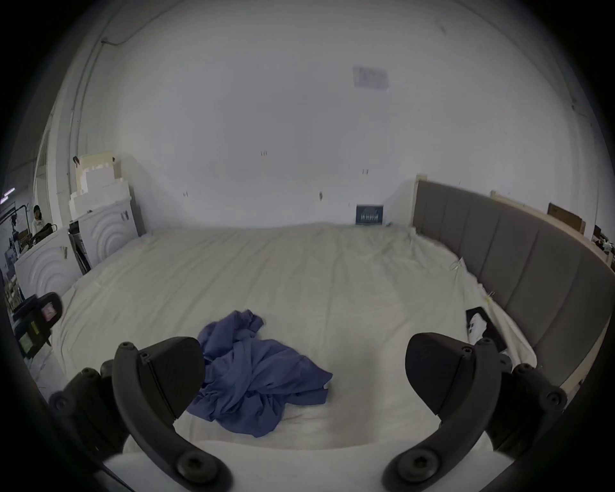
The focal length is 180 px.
Operator: The spot at 226,277 or the spot at 431,171, farther from camera?
A. the spot at 226,277
B. the spot at 431,171
Robot: B
Operator: Report the depth value at the spot at 243,157.
A. 198.6 cm
B. 99.6 cm
Robot: B
Operator: Would the spot at 340,145 be farther from the viewpoint than the spot at 233,192?
A. Yes
B. No
Robot: B
Operator: is the spot at 344,180 closer than 50 cm to the camera
A. No
B. Yes
Robot: A
